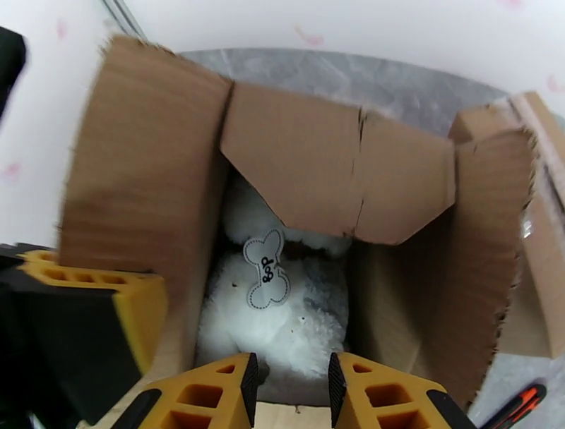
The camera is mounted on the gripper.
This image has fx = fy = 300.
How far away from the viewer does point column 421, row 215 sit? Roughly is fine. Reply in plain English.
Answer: Close to 14 cm.
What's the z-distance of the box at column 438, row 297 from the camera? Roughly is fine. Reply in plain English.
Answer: Close to 14 cm.
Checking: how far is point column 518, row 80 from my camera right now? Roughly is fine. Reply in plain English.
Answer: The camera is 36 cm from point column 518, row 80.
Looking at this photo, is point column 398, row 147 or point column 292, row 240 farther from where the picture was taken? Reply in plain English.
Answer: I'd go with point column 292, row 240.
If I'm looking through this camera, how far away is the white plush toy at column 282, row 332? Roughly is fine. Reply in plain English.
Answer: 17 cm, roughly.
